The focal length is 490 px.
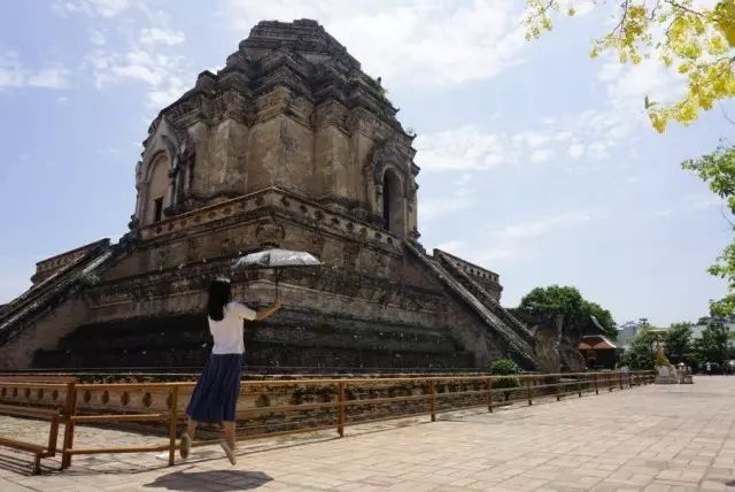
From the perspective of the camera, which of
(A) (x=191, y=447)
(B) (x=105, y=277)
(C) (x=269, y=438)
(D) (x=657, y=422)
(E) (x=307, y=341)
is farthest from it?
(B) (x=105, y=277)

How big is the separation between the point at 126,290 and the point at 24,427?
7047 mm

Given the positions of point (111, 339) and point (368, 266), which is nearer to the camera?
point (111, 339)

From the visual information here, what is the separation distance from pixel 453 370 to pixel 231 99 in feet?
43.0

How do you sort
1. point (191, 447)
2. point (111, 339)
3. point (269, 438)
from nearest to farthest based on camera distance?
point (191, 447), point (269, 438), point (111, 339)

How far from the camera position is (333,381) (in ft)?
23.9

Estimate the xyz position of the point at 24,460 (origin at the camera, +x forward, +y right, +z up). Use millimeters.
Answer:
(5410, -3763, -2351)

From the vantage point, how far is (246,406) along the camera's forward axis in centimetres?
729

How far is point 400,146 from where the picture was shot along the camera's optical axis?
22766 millimetres

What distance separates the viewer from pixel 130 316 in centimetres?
1473

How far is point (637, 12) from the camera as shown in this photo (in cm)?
454

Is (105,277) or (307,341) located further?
(105,277)

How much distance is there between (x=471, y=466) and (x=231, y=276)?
8070mm

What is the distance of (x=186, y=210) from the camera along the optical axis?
61.1 ft

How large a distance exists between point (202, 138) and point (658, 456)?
1849cm

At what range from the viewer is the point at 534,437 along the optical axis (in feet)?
23.2

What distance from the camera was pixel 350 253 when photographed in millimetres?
16984

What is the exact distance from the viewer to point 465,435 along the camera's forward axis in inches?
290

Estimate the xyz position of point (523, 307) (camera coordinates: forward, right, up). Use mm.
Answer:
(50750, 16021, -6326)

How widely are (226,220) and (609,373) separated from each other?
14969mm

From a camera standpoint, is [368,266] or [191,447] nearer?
[191,447]

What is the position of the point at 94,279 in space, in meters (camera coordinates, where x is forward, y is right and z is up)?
(16.09, -8.91, -1.11)

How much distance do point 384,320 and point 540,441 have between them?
8454 mm
